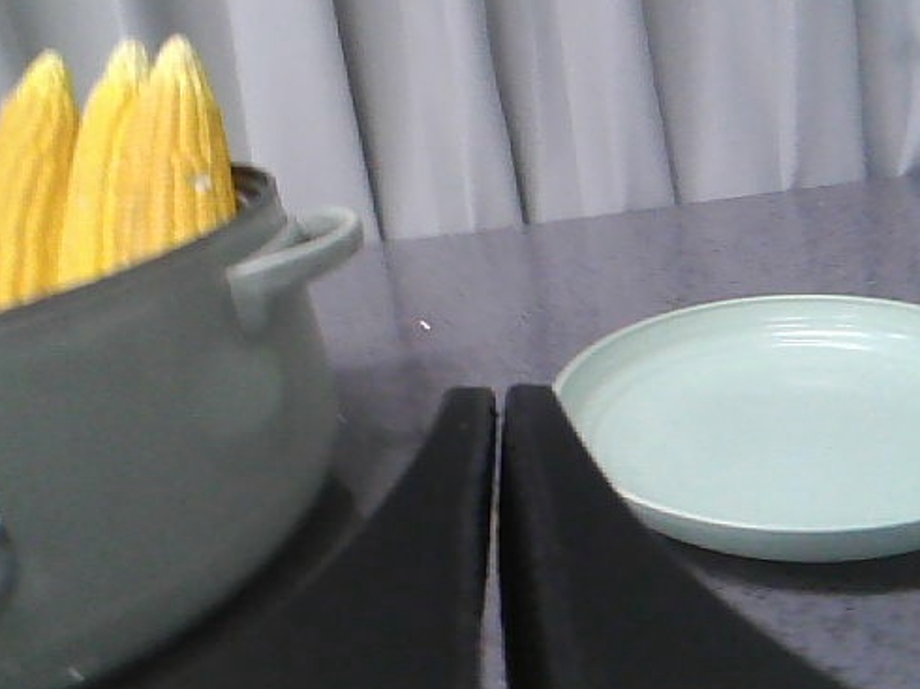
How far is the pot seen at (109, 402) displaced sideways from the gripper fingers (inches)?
Close to 4.7 inches left.
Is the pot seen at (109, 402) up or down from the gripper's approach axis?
To aim directly at the pot seen at (109, 402), the end effector must shift, in its own frame, down.
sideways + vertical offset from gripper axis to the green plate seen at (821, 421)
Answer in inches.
It's 5.4 inches right and 5.8 inches down in the gripper's frame.
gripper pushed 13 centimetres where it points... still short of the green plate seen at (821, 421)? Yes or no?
yes
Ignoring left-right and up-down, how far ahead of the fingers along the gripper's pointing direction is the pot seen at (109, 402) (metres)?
0.152 metres forward.
